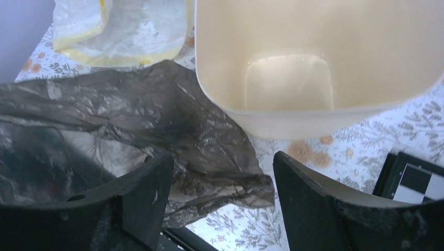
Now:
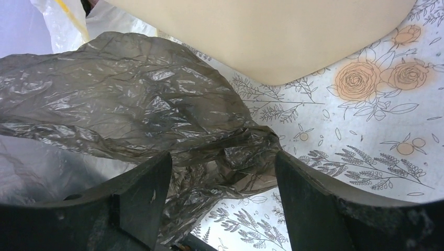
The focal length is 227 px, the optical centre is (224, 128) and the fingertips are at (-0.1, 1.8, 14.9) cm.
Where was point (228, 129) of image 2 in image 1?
[250, 171]
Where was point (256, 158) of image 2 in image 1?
[261, 190]
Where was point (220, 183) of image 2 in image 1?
[235, 195]
